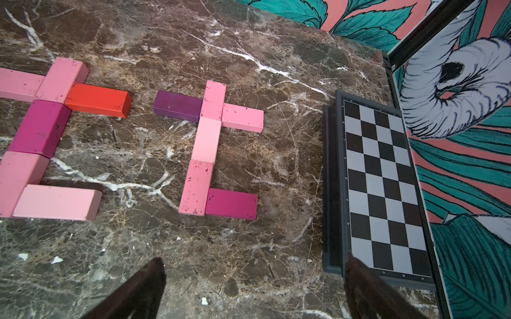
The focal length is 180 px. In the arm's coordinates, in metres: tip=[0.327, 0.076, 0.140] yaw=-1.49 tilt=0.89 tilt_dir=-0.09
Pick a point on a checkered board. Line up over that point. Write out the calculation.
Checkered board: at (384, 179)
Spot straight below the gripper: (231, 255)
Gap right in the picture ≈ 0.207 m
Gap up in the picture ≈ 0.092 m
Picture right, in the arm's axes = (cos(yaw), sin(yaw)) = (cos(-1.49), sin(-1.49)) = (0.081, -0.997)
Picture up, in the arm's axes = (-sin(yaw), cos(yaw)) = (0.997, 0.081)
Move = gap right · picture right + gap up · picture up = 0.207 · (0.081, -0.997) + 0.092 · (0.997, 0.081) = (0.108, -0.199) m
Target = tip + move = (0.327, 0.076) + (0.108, -0.199) = (0.435, -0.123) m
Length of the move = √(0.108² + (-0.199)²) = 0.226 m
Lined up to begin with (within 0.02 m)? 0.226 ≥ 0.02, so no
